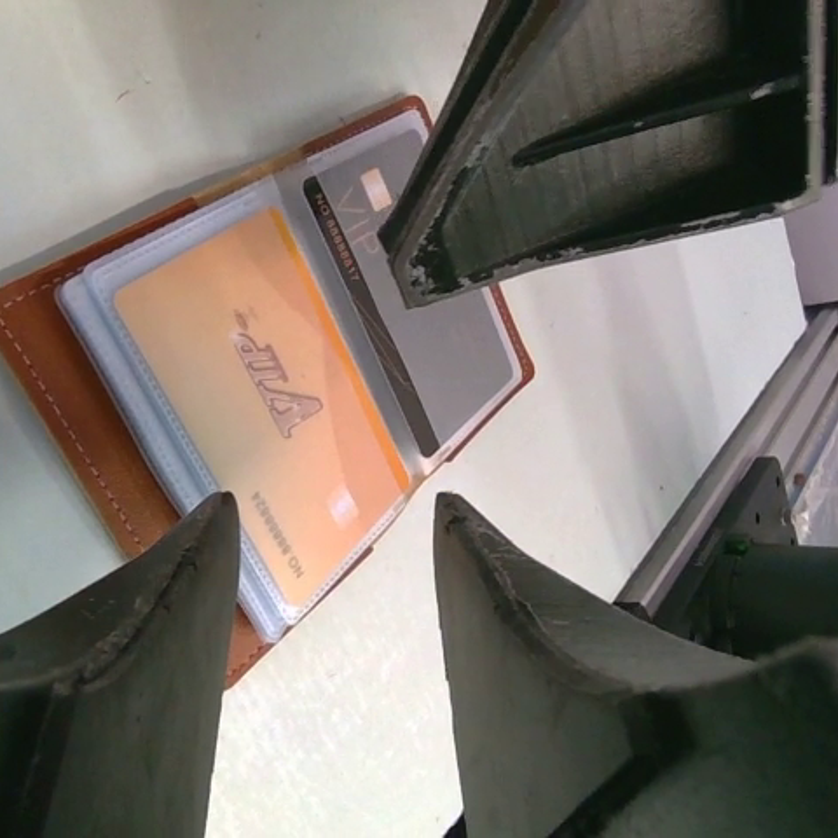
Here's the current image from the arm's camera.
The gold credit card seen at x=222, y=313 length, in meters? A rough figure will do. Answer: Approximately 0.08 meters.
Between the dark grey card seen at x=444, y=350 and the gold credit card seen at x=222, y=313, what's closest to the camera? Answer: The gold credit card.
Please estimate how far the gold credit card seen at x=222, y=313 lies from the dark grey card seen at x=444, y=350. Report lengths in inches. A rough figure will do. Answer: Approximately 3 inches.
